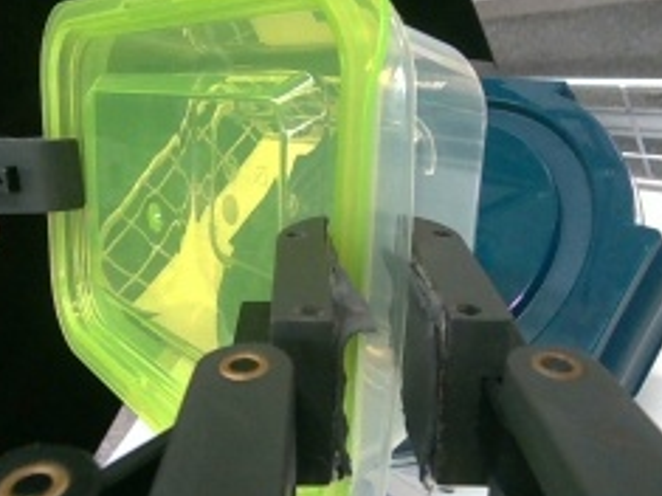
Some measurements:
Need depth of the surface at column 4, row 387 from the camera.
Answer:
123.6 cm
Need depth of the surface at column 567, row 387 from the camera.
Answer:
6.8 cm
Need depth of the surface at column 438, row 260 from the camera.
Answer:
9.1 cm
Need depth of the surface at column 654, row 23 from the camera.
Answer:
168.0 cm
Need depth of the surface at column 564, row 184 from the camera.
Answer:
19.0 cm
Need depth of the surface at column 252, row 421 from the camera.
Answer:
6.1 cm
